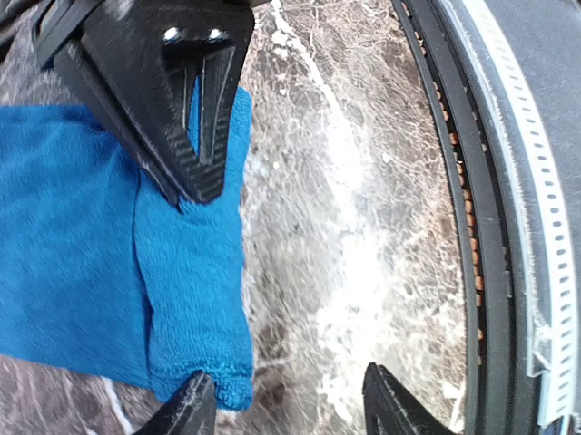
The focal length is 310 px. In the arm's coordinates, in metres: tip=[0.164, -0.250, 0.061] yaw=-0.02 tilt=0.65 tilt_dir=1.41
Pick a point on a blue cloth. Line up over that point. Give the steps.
Blue cloth: at (122, 285)
Going straight down, the gripper lands at: (277, 353)
Error right in the image ≈ -0.072 m
Error up in the image ≈ 0.031 m
Image right, in the arm's axes = (cos(yaw), sin(yaw)) = (cos(-0.02), sin(-0.02)) = (1.000, -0.020)
Image up, in the arm's axes = (-sin(yaw), cos(yaw)) = (0.020, 1.000)
Move = error right × image right + error up × image up = -0.072 × (1.000, -0.020) + 0.031 × (0.020, 1.000) = (-0.071, 0.032) m
Goal = tip + move = (0.164, -0.250) + (-0.071, 0.032) = (0.093, -0.218) m
Distance to move = √((-0.071)² + 0.032²) = 0.078 m
Lined up before the move (within 0.02 m)? 0.078 ≥ 0.02, so no
